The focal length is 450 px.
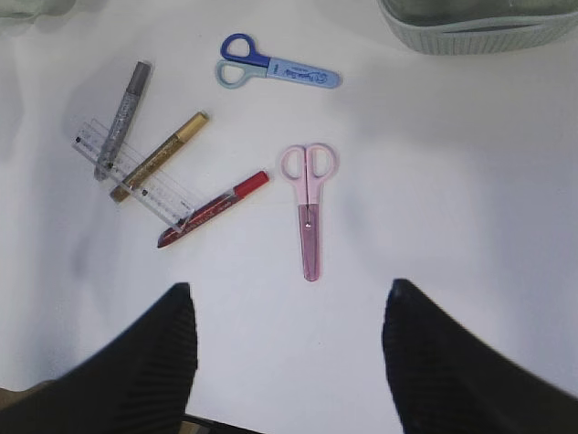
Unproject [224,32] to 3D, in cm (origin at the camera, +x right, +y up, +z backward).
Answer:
(-6.4, 18.2, -43.8)

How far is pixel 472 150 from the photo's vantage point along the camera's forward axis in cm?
36.3

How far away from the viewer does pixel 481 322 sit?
36.2cm

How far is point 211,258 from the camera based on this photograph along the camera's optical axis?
44.0 centimetres

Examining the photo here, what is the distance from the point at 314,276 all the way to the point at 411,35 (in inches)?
8.40

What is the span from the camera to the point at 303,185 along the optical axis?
0.408m

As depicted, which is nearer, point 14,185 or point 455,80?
point 455,80

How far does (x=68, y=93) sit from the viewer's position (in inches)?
19.63

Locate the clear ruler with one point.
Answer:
(134, 176)

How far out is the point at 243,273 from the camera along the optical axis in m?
0.430

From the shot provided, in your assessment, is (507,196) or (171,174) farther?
(171,174)

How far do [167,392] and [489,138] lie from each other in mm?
338

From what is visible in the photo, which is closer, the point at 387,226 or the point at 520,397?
the point at 520,397

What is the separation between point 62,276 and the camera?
1.641ft

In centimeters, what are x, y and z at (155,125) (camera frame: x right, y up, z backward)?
(-13.8, 9.5, -46.3)

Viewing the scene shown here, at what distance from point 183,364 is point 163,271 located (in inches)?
14.40

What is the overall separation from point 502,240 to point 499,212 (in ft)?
0.074

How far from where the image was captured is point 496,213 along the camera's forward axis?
358mm
